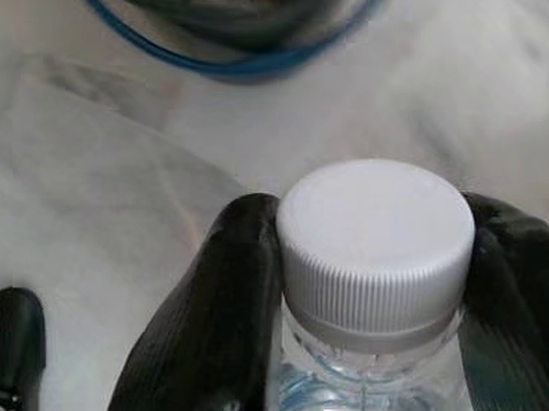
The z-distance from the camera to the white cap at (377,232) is 3.1 in.
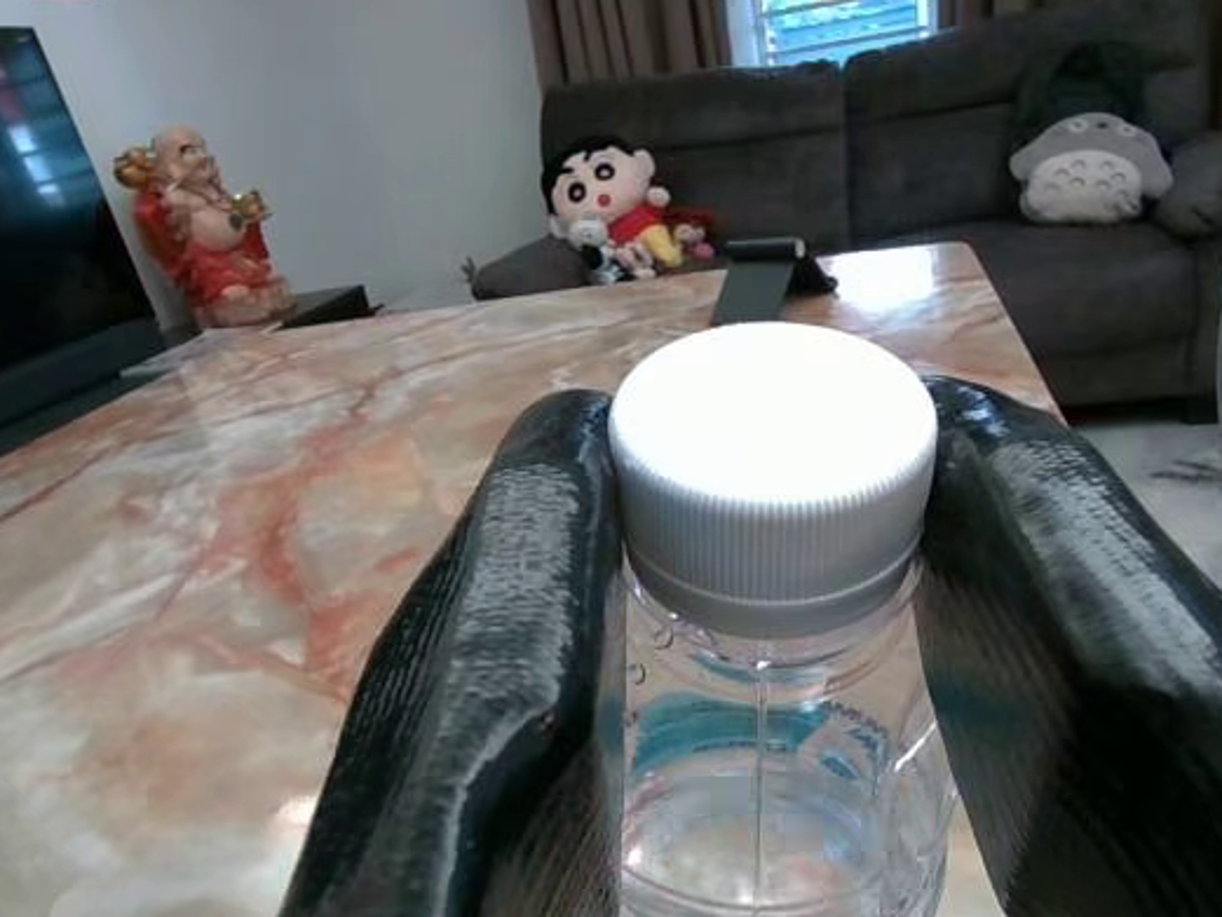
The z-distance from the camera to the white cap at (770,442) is 3.1 in.
